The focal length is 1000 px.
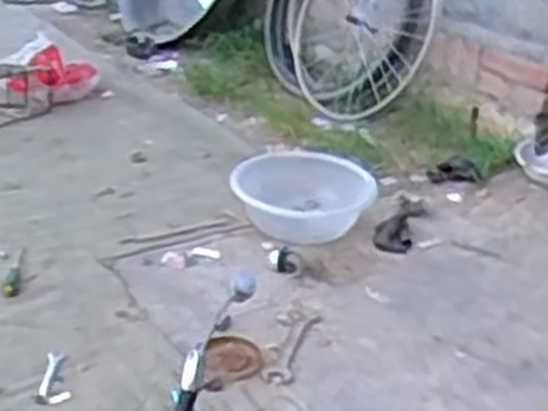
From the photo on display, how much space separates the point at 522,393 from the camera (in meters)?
1.755

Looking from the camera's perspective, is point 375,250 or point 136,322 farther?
point 375,250

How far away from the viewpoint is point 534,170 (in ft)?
8.101

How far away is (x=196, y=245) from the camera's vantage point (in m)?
2.148

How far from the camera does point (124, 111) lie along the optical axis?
2.846 metres

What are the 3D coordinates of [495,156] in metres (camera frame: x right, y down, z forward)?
(0.556, -0.123, 2.535)

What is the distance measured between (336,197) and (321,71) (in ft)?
2.338

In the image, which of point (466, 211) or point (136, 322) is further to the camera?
point (466, 211)

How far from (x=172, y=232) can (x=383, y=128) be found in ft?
2.612

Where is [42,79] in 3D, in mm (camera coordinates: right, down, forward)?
(-669, -361, 2865)

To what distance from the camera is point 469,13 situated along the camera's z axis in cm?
253.2

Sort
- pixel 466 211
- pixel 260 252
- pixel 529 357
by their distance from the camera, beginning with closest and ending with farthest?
pixel 529 357 → pixel 260 252 → pixel 466 211

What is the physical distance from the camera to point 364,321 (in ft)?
6.303

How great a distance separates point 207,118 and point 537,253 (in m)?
1.018

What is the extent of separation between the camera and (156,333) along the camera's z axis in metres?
1.880

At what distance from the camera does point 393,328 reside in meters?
1.915

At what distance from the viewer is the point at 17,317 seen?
1.933 meters

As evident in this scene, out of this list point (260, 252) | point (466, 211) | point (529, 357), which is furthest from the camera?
point (466, 211)

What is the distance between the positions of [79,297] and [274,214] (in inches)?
19.30

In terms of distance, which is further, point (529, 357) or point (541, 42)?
point (541, 42)

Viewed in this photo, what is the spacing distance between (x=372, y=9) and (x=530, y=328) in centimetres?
113.1

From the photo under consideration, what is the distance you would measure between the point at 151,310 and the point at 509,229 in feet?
2.823

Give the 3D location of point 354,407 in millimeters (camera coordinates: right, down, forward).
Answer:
(137, 346, 1706)
